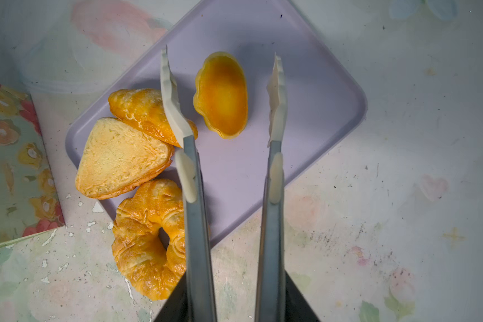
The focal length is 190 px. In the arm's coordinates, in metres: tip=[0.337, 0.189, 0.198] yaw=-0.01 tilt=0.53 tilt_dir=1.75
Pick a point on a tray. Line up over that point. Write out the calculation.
Tray: at (252, 27)
Going straight down, the gripper lands at: (230, 278)
Offset right in the picture ≈ 0.014 m
Offset up in the picture ≈ 0.255 m
Picture right, in the arm's axes = (cos(yaw), sin(yaw)) = (cos(-0.01), sin(-0.01)) = (1.000, -0.010)
Picture up, in the arm's axes = (-sin(yaw), cos(yaw)) = (0.010, 1.000)
Move = offset right * picture right + offset up * picture up = 0.014 * (1.000, -0.010) + 0.255 * (0.010, 1.000) = (0.017, 0.255) m
Target = tip + move = (0.337, 0.189) + (0.017, 0.255) = (0.354, 0.444) m
Distance to move = sqrt(0.017^2 + 0.255^2) = 0.256 m
Lined up before moving (within 0.02 m)? 0.256 >= 0.02, so no
